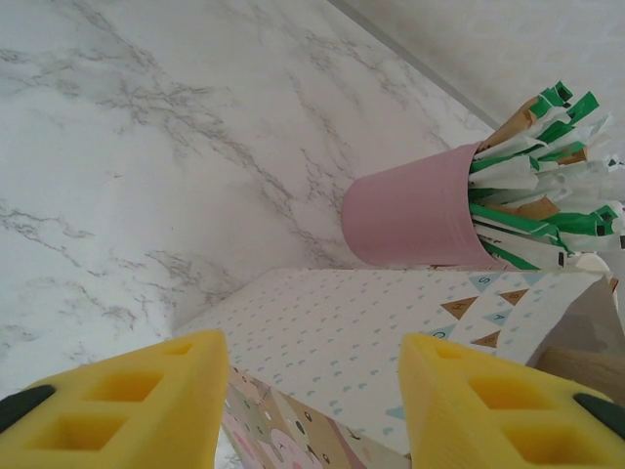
[request] Between point column 152, row 204 and point column 365, row 82, which is nearer the lens? Answer in a sentence.
[reply] Of point column 365, row 82 and point column 152, row 204, the camera is closer to point column 152, row 204.
[request] I want to know how far point column 176, row 59 is from the camera. Answer in a sentence.
[reply] The camera sees point column 176, row 59 at a depth of 33.5 cm.
[request] Does the pink cup at column 410, row 220 sit beyond the 20 cm mark from the camera?
[reply] yep
